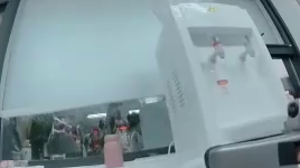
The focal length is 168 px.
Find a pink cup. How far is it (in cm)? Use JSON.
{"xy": [114, 151], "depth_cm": 66.7}
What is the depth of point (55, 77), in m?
1.139
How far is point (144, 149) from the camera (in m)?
1.017
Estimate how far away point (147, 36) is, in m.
1.274
